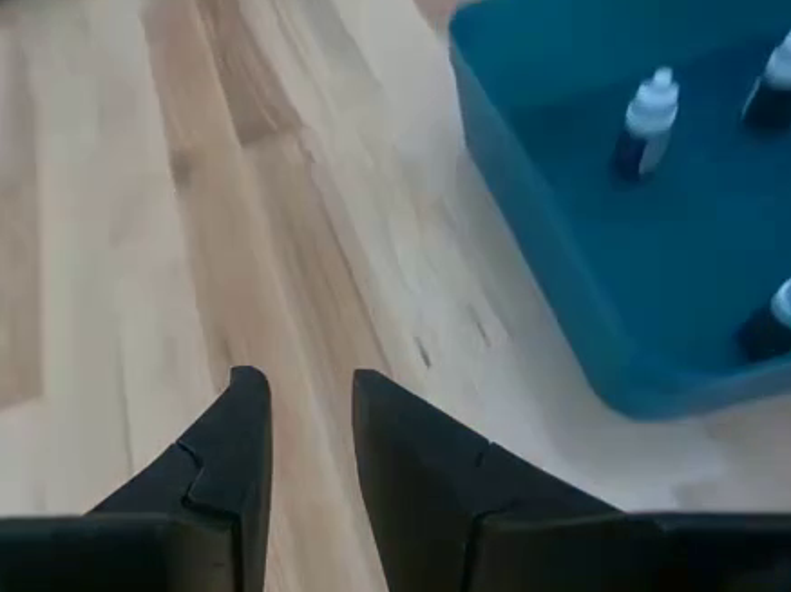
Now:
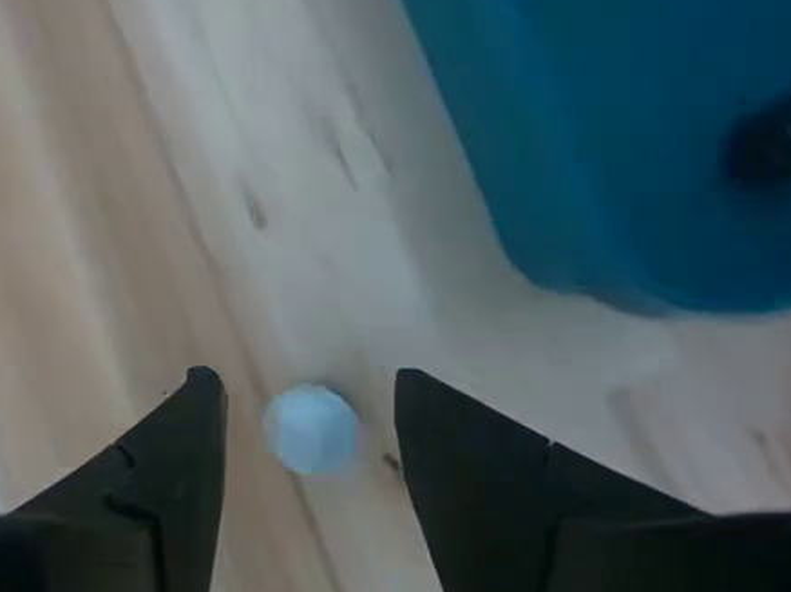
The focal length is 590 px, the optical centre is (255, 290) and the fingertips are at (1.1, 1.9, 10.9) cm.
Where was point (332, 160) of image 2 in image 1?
[474, 330]
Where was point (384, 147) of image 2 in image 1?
[508, 325]
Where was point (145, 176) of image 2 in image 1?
[353, 330]
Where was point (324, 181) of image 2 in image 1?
[470, 342]
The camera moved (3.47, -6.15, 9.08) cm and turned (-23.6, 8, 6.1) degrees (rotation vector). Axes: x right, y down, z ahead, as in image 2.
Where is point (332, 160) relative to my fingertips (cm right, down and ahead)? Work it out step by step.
Match in image 1: (474, 330)
Lens distortion: small
Corrected for the turn = (474, 330) rotated by (23.6, -8, -6.1) degrees = (384, 62)
Shift in y = 62 - 160 = -98 px
Pixels from centre = 62 - 290 = -228 px
Depth = (focal length * move down - pixels from centre * move ahead) / shift = (590 * (-6.15) - (-228) * 9.08) / (-98) = (-3628.5 - (-2070.24)) / (-98) = -1558.26 / (-98) = 15.9 cm
Right of the camera = (x - centre x) * depth / focal length = (332 - 255) * 15.9 / 590 = 2.1 cm
Down from the camera = (y - centre y) * depth / focal length = (160 - 290) * 15.9 / 590 = -3.5 cm
From the fingertips = (right, down, depth) - fingertips = (2.1, -3.5, 15.9) - (1.1, 1.9, 10.9) = (1.0, -5.4, 5.0) cm
Between the fingers? no
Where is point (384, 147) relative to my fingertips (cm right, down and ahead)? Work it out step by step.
Match in image 1: (508, 325)
Lens distortion: small
Corrected for the turn = (508, 325) rotated by (23.6, -8, -6.1) degrees = (418, 53)
Shift in y = 53 - 147 = -94 px
Pixels from centre = 53 - 290 = -237 px
Depth = (focal length * move down - pixels from centre * move ahead) / shift = (590 * (-6.15) - (-237) * 9.08) / (-94) = (-3628.5 - (-2151.96)) / (-94) = -1476.54 / (-94) = 15.7 cm
Right of the camera = (x - centre x) * depth / focal length = (384 - 255) * 15.7 / 590 = 3.4 cm
Down from the camera = (y - centre y) * depth / focal length = (147 - 290) * 15.7 / 590 = -3.8 cm
From the fingertips = (right, down, depth) - fingertips = (3.4, -3.8, 15.7) - (1.1, 1.9, 10.9) = (2.3, -5.7, 4.8) cm
Between the fingers? no
